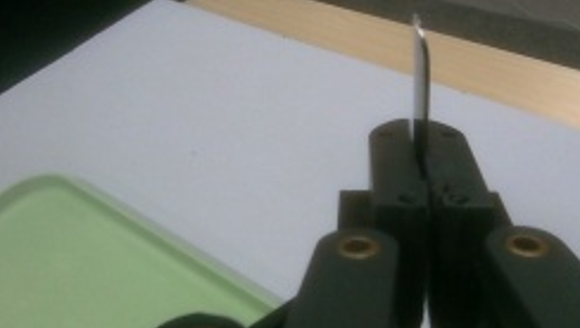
(1) So how far away from us is the point at (314, 15) in this picture? A rough figure will do.
Solution: Around 57 centimeters
(2) So how far away from us is the point at (181, 215) in this picture? A rough figure will do.
Solution: Around 38 centimeters
(3) So how far away from us is the point at (43, 112) in this picture? A rough figure will do.
Solution: Around 51 centimeters
(4) So how far away from us is the point at (10, 172) in this picture? A rough figure will do.
Solution: Around 46 centimeters
